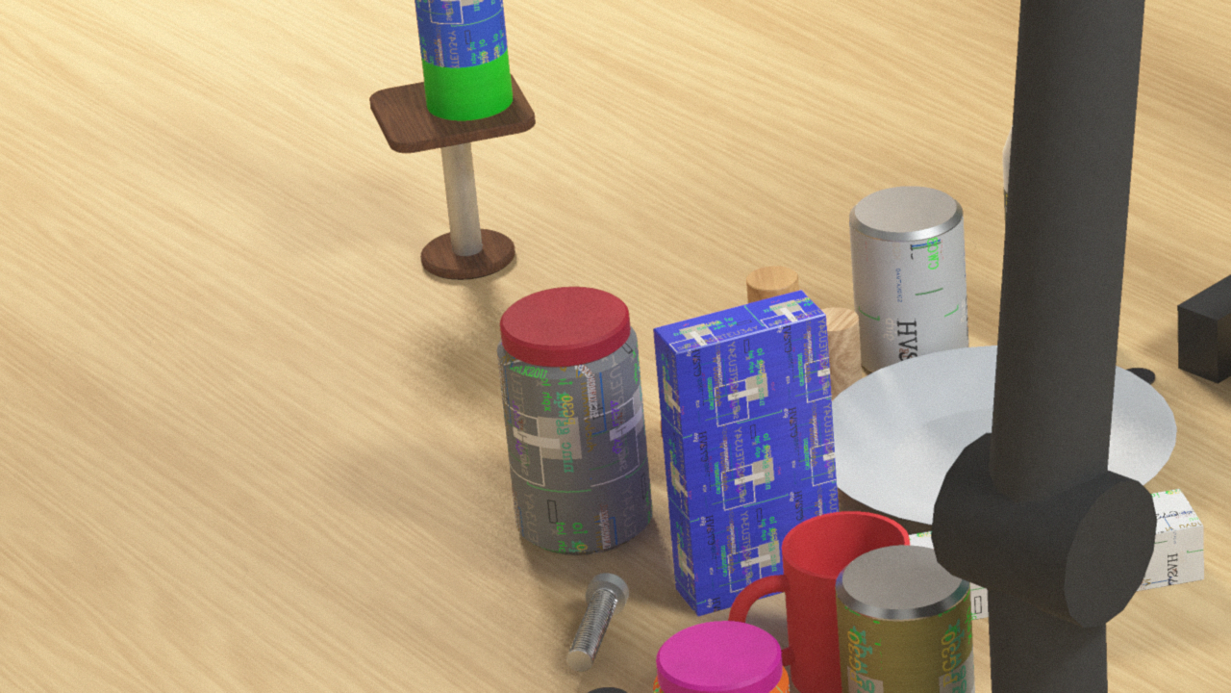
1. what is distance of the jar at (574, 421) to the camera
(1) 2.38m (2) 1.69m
(1) 2.38m
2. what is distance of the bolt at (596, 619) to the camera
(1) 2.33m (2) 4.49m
(1) 2.33m
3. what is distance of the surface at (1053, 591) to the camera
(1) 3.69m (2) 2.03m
(2) 2.03m
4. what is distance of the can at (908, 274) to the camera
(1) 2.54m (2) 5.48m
(1) 2.54m
